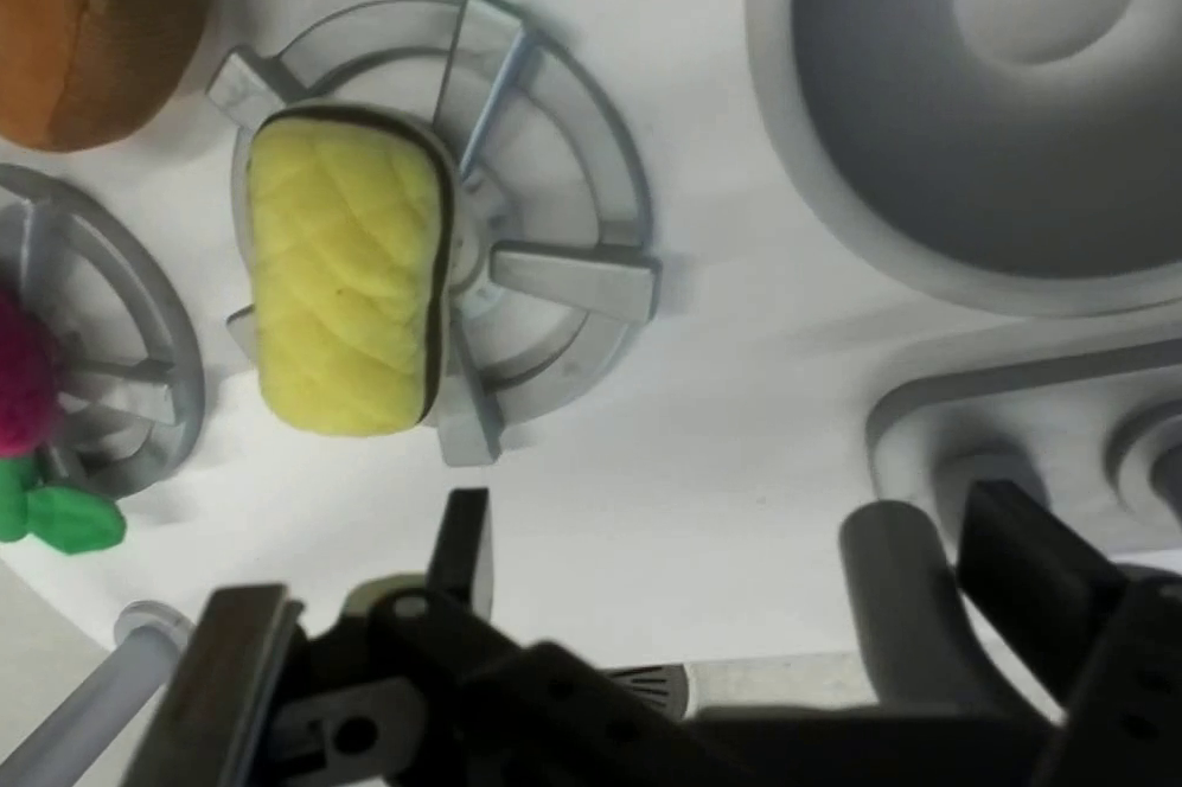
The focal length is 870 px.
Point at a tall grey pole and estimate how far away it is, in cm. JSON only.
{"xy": [131, 679], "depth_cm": 38.6}
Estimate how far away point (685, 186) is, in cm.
26.9
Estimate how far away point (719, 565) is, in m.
0.330
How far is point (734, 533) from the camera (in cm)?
32.2
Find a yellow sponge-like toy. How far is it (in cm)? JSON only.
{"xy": [352, 185], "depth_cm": 22.8}
